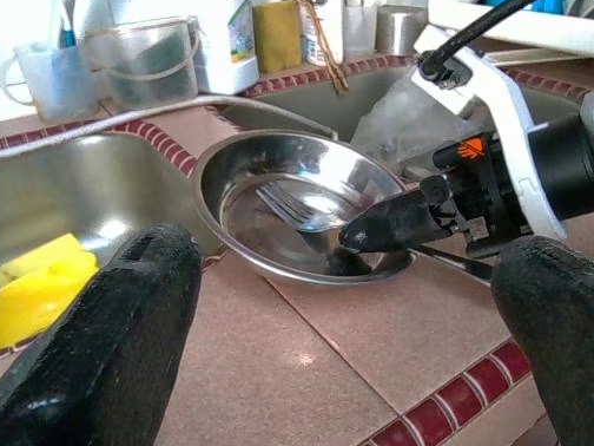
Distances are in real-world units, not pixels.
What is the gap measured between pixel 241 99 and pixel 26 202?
272mm

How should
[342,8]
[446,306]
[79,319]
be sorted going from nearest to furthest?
[79,319]
[446,306]
[342,8]

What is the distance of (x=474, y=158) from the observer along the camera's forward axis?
8.94 inches

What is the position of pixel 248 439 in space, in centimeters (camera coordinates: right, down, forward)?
(-2.1, 9.2, 20.3)

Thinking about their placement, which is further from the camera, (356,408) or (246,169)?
(246,169)

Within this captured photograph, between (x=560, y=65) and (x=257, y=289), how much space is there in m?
0.596

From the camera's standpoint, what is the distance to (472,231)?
23.5 cm

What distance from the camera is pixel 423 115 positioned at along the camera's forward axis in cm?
69.1

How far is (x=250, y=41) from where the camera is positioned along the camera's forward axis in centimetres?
60.6

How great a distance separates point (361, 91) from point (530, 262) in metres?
0.681

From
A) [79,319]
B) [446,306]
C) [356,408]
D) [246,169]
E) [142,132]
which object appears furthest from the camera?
[142,132]

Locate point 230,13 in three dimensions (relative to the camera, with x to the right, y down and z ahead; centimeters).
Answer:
(-7.8, -24.7, 55.7)

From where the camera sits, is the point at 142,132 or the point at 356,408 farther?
the point at 142,132

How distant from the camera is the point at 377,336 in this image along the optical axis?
0.810ft

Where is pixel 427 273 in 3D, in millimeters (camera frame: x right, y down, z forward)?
(80, 31, 288)

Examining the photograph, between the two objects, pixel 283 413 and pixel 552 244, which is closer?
pixel 552 244

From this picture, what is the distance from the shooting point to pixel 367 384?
223 mm

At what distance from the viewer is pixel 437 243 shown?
0.305m

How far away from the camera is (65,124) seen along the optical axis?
0.541 m

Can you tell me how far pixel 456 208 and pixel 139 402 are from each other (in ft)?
0.623

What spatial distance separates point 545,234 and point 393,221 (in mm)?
75

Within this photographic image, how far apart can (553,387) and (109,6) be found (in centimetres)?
63.4

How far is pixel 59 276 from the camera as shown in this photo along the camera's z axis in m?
0.481
